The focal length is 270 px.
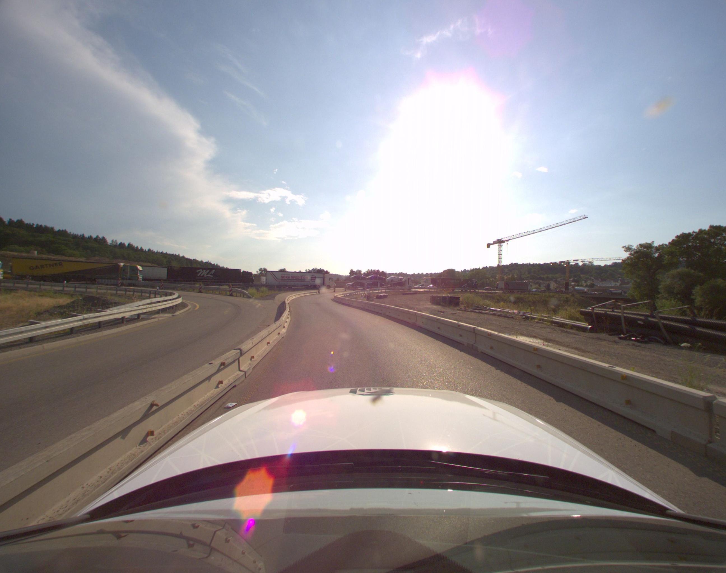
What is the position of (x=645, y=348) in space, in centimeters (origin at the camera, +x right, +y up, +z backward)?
(907, -205, -888)

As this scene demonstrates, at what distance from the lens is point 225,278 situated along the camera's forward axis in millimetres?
59452

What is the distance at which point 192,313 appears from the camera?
1600cm

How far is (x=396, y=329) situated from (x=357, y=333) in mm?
1398

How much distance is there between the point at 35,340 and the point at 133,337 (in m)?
2.59

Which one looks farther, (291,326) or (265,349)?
(291,326)

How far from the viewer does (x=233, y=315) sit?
14.7 metres

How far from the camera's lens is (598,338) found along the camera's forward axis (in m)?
10.6

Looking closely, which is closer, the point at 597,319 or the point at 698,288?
the point at 597,319

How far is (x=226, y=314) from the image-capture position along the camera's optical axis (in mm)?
15493

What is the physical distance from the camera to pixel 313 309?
716 inches

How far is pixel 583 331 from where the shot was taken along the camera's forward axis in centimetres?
1338

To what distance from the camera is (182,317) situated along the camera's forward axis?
1439 cm

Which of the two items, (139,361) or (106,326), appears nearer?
(139,361)

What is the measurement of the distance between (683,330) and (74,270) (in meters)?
74.9

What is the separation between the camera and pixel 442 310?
23.3m

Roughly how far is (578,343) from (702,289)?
113 m

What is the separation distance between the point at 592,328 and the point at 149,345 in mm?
17598

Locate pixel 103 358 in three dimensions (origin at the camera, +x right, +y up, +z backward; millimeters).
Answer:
(-5974, -1634, -6128)

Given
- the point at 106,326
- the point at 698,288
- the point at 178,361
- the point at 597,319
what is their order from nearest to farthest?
the point at 178,361 < the point at 106,326 < the point at 597,319 < the point at 698,288

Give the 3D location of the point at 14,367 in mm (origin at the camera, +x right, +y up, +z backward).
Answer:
(-7183, -1658, -5517)

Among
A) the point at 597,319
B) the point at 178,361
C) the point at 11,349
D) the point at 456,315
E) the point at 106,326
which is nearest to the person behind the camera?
the point at 178,361

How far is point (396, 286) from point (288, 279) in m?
30.7
